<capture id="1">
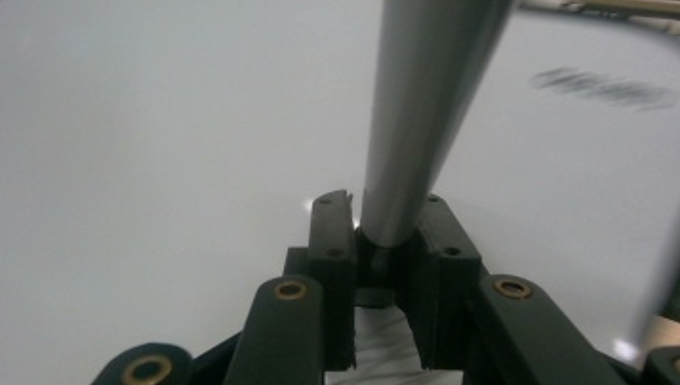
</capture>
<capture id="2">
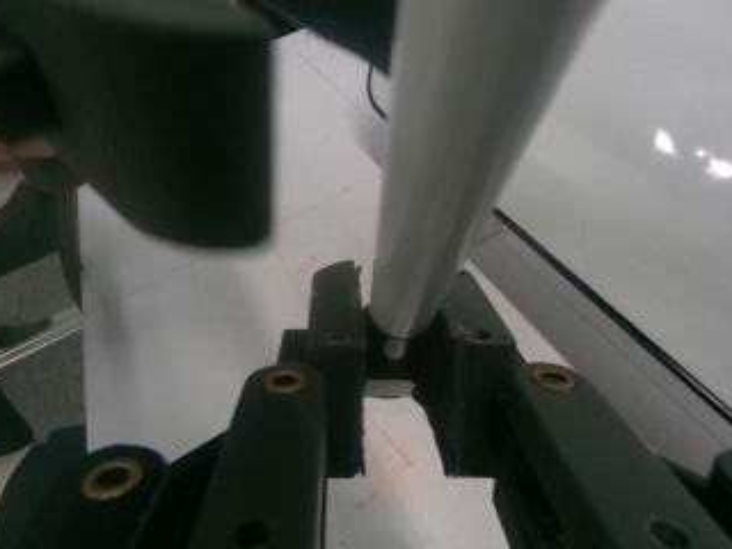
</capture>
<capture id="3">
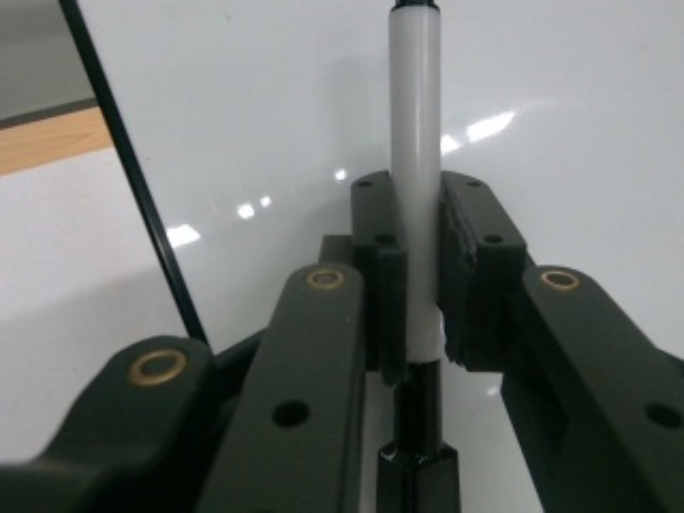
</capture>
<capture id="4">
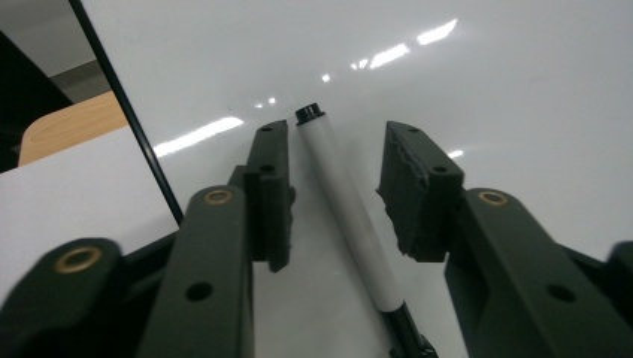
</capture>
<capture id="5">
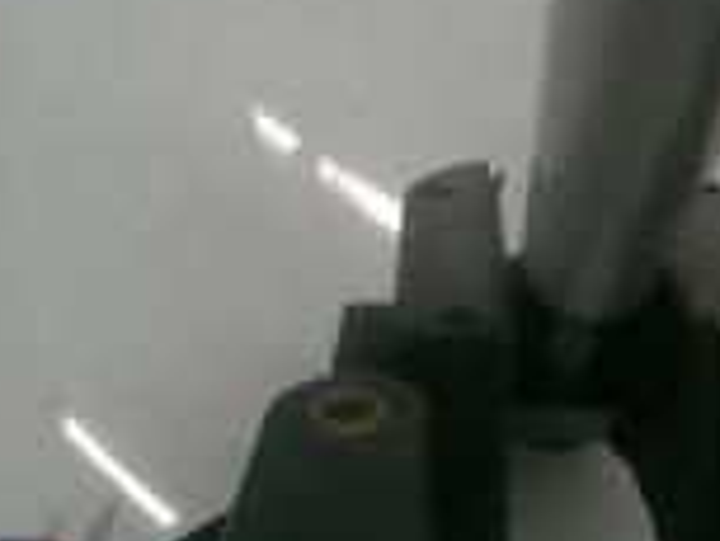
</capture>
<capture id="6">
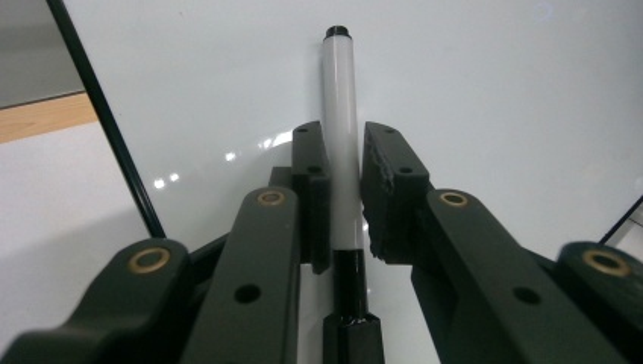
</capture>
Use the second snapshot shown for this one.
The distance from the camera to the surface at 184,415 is 20.1 centimetres.
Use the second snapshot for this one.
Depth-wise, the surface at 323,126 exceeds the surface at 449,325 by 24.7 centimetres.
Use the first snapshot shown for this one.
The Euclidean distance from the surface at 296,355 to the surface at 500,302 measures 3.5 centimetres.
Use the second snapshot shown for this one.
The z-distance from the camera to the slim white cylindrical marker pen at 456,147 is 4.9 centimetres.
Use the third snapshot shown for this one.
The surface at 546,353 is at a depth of 6.6 centimetres.
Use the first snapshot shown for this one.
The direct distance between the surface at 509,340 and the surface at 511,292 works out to 1.4 centimetres.
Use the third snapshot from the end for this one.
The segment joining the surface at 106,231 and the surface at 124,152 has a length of 8.0 centimetres.
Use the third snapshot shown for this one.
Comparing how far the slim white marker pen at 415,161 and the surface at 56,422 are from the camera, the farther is the surface at 56,422.
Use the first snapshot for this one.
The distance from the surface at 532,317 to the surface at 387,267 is 3.9 centimetres.
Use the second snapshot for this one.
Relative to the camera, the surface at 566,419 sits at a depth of 6.4 centimetres.
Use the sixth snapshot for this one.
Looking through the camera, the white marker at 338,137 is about 10.8 centimetres away.
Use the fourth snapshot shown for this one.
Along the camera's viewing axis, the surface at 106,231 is 25.1 centimetres out.
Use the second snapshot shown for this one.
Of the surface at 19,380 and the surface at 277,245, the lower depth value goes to the surface at 277,245.
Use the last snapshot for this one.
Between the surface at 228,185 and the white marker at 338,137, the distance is 3.9 centimetres.
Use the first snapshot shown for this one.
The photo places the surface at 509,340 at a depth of 6.0 centimetres.
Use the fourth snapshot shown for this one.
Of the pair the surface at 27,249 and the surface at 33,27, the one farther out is the surface at 33,27.
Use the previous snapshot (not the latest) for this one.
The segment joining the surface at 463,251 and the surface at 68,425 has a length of 6.9 centimetres.
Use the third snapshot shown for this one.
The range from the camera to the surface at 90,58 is 10.5 centimetres.
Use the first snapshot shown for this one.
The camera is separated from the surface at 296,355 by 5.7 centimetres.
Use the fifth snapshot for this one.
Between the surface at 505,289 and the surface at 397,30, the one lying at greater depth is the surface at 397,30.
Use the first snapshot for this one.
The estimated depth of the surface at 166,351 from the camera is 6.0 centimetres.
